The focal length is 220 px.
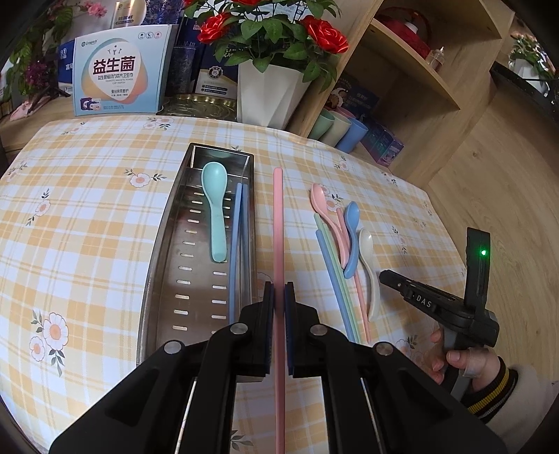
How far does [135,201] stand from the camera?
230mm

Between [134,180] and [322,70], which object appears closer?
[134,180]

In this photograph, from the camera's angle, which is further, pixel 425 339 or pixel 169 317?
pixel 425 339

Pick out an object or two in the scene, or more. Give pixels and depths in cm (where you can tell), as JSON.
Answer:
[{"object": "desk", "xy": [87, 210]}, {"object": "teal spoon", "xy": [216, 210], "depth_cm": 24.4}, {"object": "pink chopstick", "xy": [278, 224], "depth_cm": 14.3}, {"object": "steel tray", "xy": [164, 251]}]

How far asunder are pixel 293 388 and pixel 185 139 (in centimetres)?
41.1

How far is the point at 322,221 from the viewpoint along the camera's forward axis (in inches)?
13.12

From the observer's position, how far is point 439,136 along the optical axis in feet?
1.603

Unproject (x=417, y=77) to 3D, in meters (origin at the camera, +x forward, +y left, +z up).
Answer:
(0.462, -0.465, 0.517)

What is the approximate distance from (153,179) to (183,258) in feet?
0.445

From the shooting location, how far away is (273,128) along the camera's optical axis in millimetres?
462

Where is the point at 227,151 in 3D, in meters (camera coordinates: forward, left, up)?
(0.289, 0.073, 0.117)

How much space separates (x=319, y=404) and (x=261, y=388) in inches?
2.61

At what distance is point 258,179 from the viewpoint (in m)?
0.338

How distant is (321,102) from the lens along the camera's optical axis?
0.394 metres

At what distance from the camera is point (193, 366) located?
0.063m

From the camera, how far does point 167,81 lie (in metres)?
0.437

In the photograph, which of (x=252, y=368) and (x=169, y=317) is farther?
(x=169, y=317)

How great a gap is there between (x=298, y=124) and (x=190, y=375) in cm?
51.6
